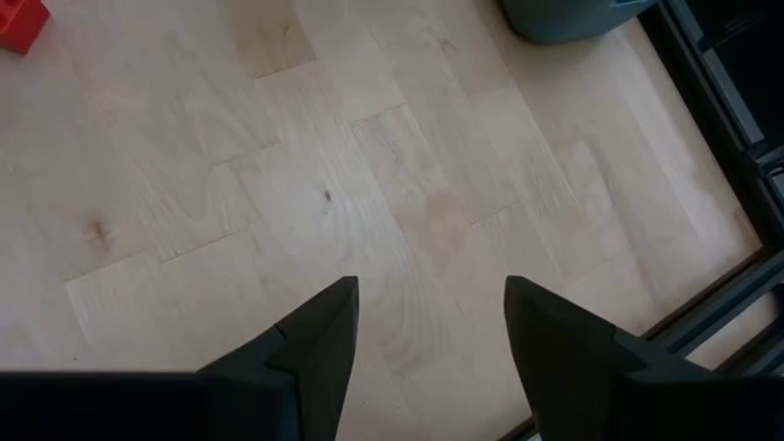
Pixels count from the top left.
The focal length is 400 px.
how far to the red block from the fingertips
28.2 cm
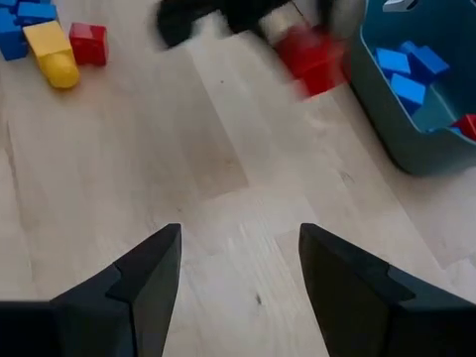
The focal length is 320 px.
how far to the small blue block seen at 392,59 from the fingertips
34.7 cm
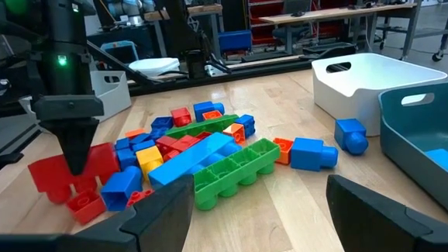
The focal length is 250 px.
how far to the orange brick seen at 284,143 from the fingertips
26.1 cm
